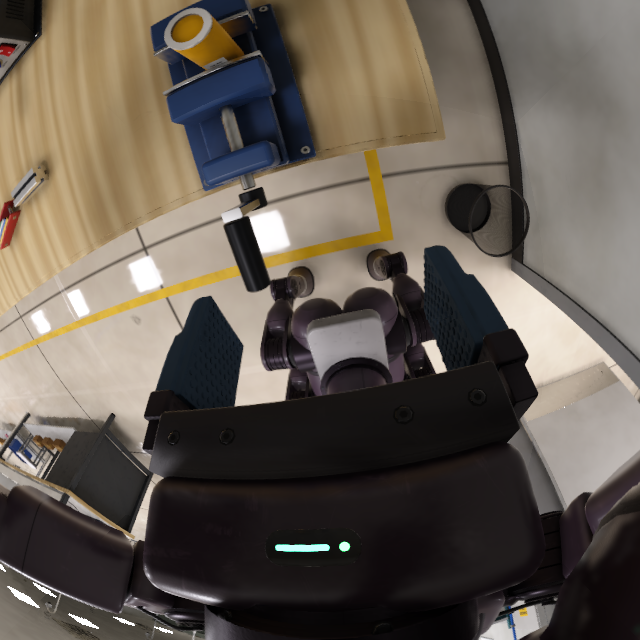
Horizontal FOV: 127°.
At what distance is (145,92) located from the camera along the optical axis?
238mm

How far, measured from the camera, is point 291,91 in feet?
0.80

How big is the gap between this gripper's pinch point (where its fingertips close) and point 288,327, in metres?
0.70

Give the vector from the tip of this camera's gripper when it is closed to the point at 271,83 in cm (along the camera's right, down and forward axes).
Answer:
(-4.5, -20.7, 6.6)

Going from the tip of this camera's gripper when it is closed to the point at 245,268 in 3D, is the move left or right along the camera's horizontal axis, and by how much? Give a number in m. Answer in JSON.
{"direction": "left", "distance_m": 0.060}

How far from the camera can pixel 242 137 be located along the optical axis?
9.79 inches

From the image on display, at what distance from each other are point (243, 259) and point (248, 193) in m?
0.08

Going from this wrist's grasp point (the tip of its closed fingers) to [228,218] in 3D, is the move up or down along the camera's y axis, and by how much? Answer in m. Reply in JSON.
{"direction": "up", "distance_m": 0.070}

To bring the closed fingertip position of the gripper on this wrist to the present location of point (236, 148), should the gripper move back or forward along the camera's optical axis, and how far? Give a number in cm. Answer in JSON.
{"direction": "forward", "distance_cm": 10.0}

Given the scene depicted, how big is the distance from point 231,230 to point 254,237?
0.065ft

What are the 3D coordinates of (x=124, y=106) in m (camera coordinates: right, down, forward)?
(-0.260, -0.284, 0.244)

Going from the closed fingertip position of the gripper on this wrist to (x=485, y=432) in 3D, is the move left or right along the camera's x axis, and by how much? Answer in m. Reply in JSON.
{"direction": "right", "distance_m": 0.034}

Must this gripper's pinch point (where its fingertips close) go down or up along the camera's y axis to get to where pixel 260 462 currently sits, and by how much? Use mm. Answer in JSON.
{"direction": "down", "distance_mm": 41}

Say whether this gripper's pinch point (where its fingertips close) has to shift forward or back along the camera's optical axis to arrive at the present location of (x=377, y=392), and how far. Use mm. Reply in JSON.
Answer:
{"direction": "back", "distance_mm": 66}

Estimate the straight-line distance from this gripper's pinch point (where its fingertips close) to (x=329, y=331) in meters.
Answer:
0.55

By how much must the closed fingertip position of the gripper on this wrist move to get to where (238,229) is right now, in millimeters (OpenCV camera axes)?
(-62, -60, 72)

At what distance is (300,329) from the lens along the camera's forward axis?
29.28 inches

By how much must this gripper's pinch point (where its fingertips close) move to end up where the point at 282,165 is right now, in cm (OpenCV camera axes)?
(-4.4, -16.9, 16.4)

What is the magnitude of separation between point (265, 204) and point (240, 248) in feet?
0.25

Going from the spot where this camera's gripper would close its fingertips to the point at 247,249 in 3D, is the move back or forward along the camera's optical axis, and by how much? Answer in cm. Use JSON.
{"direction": "forward", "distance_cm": 8.1}
